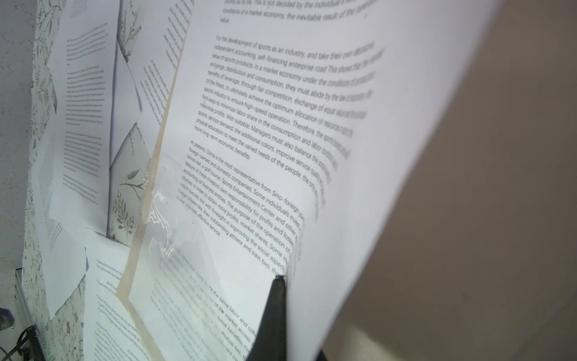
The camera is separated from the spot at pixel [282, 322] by 6.7 cm.
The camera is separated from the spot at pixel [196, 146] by 15.1 cm.
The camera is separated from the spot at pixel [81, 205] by 28.1 cm.
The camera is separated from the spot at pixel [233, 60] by 13.2 cm.
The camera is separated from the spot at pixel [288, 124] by 11.1 cm.
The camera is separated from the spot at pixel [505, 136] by 6.9 cm.
